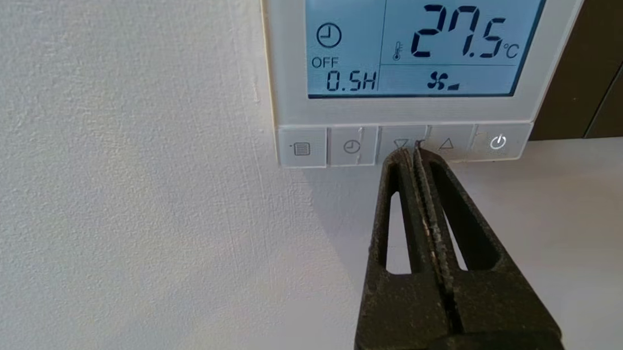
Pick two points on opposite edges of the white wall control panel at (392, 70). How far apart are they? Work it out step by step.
Real size ≈ 8.8 cm
Edge pixels: (269, 70), (555, 70)
Size in the image = 555 - 269 = 286 px
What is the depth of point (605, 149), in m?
0.162
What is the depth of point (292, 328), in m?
0.207
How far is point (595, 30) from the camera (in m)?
0.115
